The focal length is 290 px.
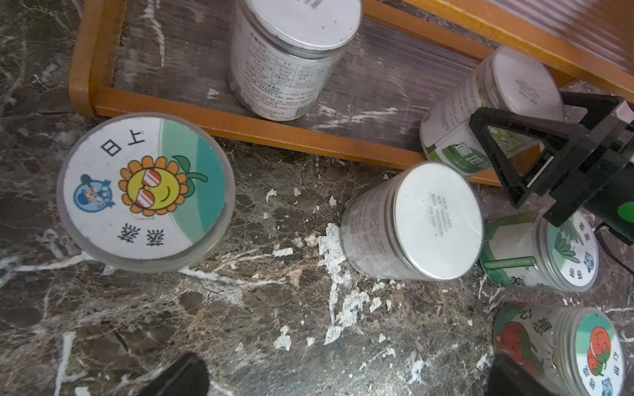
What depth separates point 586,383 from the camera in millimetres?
239

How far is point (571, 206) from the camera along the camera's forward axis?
19.3 cm

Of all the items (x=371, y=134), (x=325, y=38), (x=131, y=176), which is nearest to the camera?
(x=131, y=176)

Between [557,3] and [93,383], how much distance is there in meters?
0.432

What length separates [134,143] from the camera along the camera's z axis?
0.172 m

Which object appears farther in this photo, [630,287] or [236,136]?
[630,287]

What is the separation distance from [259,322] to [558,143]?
0.261 m

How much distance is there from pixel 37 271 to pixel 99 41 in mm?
155

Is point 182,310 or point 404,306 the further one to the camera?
point 404,306

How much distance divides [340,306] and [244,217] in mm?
118

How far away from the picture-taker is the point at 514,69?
236mm

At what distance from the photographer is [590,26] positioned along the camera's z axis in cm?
23.2

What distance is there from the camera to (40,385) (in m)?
0.205

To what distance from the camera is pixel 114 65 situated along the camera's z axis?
0.827 feet

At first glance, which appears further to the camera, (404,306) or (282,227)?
(404,306)

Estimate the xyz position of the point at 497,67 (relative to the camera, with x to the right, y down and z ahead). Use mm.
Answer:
(150, -101, 231)

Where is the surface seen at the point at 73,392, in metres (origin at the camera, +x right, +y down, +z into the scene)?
(-0.159, 0.121, 0.209)

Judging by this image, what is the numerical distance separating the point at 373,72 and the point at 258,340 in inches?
11.38

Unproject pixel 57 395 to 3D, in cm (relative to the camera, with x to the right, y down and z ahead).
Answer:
(-16.7, 12.1, 20.6)

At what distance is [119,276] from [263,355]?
0.122 meters

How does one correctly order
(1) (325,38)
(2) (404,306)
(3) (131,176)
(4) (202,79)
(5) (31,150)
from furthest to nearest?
(2) (404,306)
(4) (202,79)
(5) (31,150)
(1) (325,38)
(3) (131,176)

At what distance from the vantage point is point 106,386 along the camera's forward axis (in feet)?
0.704

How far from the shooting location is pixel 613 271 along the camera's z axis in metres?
0.422
